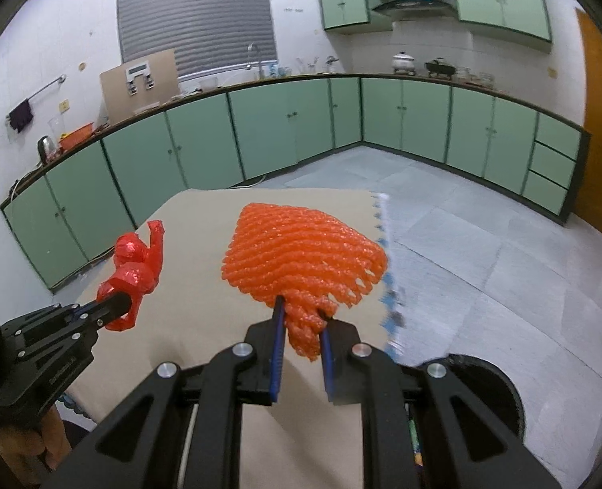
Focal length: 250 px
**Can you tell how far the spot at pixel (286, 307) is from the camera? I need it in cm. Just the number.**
10.8

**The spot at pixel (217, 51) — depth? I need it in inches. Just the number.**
59.8

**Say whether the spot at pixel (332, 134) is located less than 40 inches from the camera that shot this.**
No.

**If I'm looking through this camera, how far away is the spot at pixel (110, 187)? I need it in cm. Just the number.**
114.9

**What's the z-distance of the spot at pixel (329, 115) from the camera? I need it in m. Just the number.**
1.955

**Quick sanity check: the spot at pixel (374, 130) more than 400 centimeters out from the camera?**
No.

